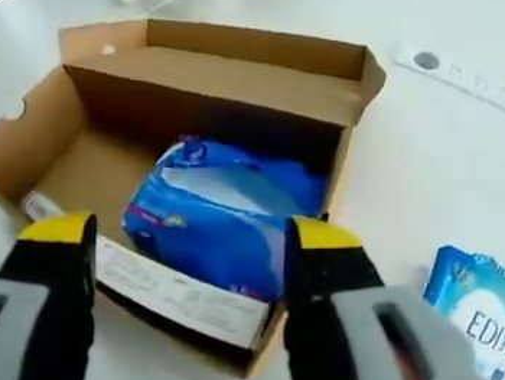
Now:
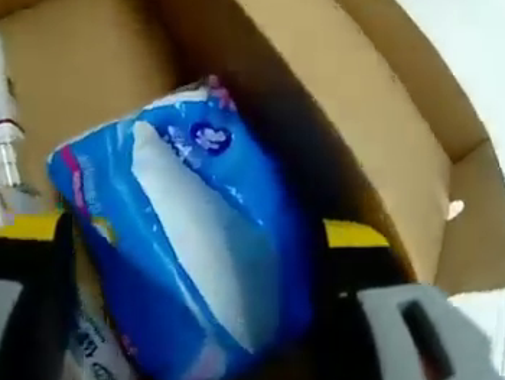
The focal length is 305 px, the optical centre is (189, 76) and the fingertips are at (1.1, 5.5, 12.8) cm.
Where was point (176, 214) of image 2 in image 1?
[207, 188]
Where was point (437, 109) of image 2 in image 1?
[327, 63]
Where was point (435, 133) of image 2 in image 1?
[332, 75]
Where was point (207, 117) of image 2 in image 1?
[188, 149]
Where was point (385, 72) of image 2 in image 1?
[280, 71]
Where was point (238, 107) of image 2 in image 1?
[202, 138]
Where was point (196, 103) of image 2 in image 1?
[180, 148]
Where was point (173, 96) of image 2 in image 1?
[166, 151]
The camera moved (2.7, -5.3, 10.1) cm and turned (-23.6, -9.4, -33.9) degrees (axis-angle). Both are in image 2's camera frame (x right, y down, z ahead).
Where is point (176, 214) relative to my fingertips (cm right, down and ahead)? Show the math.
Same point in image 1: (207, 188)
Lens distortion: noticeable, but triangulation still works here
Without the rotation = (207, 188) rotated by (23.6, 9.4, 33.9) degrees = (226, 70)
Parallax in y = 70 − 214 = -144 px
Pixels from centre = 70 − 76 = -6 px
Depth = (focal length × move down − pixels from centre × move ahead) / parallax = (305 × (-5.3) − (-6) × 10.1) / (-144) = (-1616.5 − (-60.6)) / (-144) = -1555.9 / (-144) = 10.8 cm
Right of the camera ≈ -0.5 cm
Down from the camera ≈ 5.3 cm
From the fingertips = (right, down, depth) − fingertips = (-0.5, 5.3, 10.8) − (1.1, 5.5, 12.8) = (-1.6, -0.2, -2.0) cm
If I closed now, would that point be between the fingertips? yes
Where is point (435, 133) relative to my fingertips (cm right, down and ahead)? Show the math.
Same point in image 1: (332, 75)
Lens distortion: noticeable, but triangulation still works here
Without the rotation = (332, 75) rotated by (23.6, 9.4, 33.9) degrees = (413, 54)
Parallax in y = 54 − 133 = -79 px
Pixels from centre = 54 − 76 = -22 px
Depth = (focal length × move down − pixels from centre × move ahead) / parallax = (305 × (-5.3) − (-22) × 10.1) / (-79) = (-1616.5 − (-222.2)) / (-79) = -1394.3 / (-79) = 17.6 cm
Right of the camera ≈ 19.0 cm
Down from the camera ≈ 4.4 cm
From the fingertips = (right, down, depth) − fingertips = (19.0, 4.4, 17.6) − (1.1, 5.5, 12.8) = (17.9, -1.1, 4.8) cm
If I closed now, would that point be between the fingertips? no
